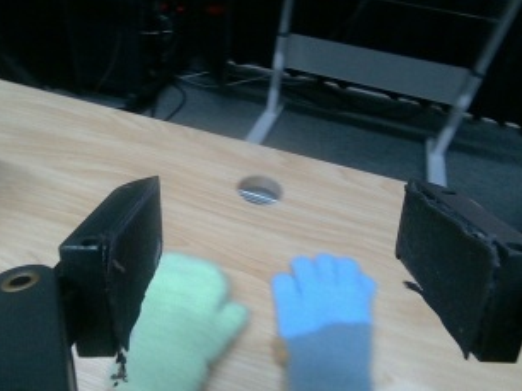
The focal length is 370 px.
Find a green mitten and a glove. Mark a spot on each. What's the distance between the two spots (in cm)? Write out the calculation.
Green mitten: pixel (190, 323), depth ≈ 26.2 cm
Glove: pixel (324, 292), depth ≈ 30.4 cm
Gap across the image ≈ 10.5 cm
Depth gap = 30.4 − 26.2 = 4.2 cm
Total distance = √(gap across the image² + depth gap²) = √(10.5² + 4.2²) = 11.3 cm
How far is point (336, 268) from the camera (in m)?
0.324
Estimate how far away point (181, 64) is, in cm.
199.4
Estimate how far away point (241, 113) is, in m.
1.792
